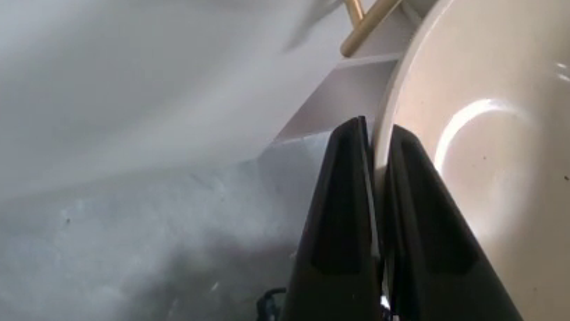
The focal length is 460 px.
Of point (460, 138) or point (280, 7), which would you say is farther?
point (280, 7)

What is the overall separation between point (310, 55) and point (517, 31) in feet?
0.69

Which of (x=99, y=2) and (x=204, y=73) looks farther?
(x=204, y=73)

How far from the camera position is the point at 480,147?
0.16m

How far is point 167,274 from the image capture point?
29.20 inches

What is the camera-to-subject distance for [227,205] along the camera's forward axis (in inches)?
31.10

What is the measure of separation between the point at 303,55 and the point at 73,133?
168 millimetres

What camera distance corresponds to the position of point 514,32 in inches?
5.45

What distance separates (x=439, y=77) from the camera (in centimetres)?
14.0

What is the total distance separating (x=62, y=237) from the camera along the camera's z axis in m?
0.71

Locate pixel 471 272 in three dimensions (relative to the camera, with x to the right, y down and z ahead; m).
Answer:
(0.032, 0.019, 0.076)

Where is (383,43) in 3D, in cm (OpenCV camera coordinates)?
(10.5, -12.3, 47.4)

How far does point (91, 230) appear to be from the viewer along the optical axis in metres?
0.73

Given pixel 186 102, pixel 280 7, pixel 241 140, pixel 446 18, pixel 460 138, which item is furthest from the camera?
pixel 241 140

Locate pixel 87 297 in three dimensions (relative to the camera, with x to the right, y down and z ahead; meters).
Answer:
(-0.287, 0.201, 0.706)

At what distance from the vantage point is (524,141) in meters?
0.16

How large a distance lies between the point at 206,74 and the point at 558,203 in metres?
0.23

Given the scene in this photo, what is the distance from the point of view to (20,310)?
68.1 cm

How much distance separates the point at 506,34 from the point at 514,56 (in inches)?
0.44

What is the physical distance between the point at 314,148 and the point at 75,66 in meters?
0.64

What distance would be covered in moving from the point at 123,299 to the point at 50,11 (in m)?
0.61

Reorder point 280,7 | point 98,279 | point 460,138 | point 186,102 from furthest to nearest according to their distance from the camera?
point 98,279
point 186,102
point 280,7
point 460,138

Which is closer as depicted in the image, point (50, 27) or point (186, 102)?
point (50, 27)
